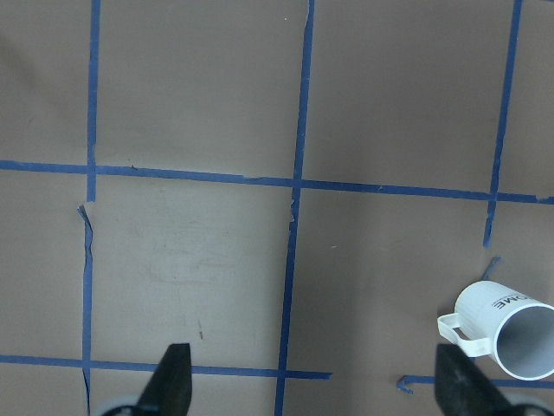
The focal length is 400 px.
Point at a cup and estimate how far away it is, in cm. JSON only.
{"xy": [483, 312], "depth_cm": 44.0}
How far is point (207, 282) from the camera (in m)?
0.491
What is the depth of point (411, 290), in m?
0.501
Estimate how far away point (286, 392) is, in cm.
50.9
